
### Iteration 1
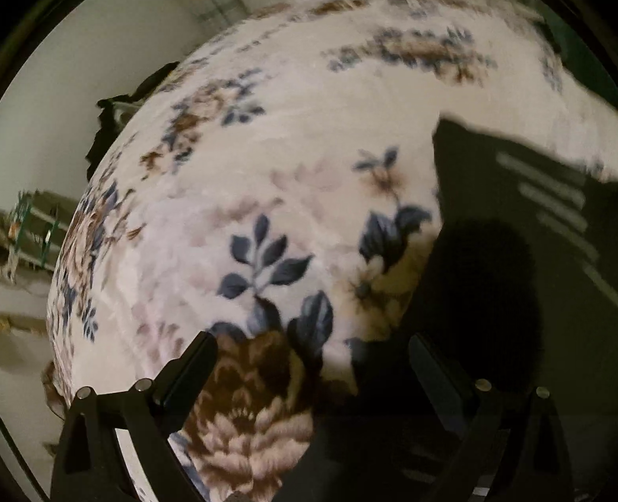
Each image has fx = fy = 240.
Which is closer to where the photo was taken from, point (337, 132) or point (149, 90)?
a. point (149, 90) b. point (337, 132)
b
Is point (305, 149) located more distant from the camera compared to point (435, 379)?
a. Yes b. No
a
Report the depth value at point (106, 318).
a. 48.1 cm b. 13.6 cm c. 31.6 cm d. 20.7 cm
d
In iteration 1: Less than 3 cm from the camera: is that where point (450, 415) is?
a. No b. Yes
a
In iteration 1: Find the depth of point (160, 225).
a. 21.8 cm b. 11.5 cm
a

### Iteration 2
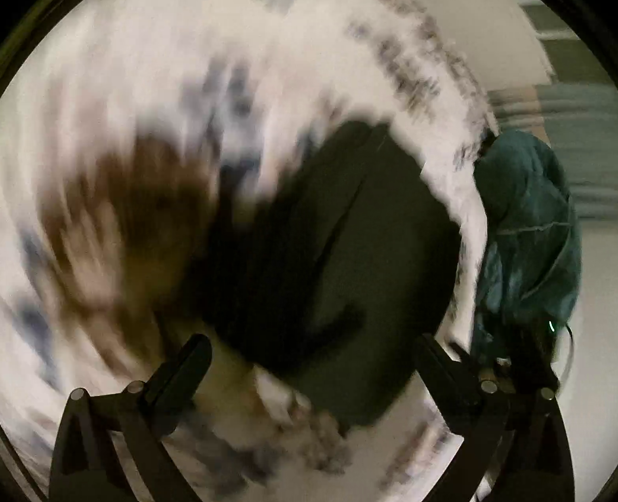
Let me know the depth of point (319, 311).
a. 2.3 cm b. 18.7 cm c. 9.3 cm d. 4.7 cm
b
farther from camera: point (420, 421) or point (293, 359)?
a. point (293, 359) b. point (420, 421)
b
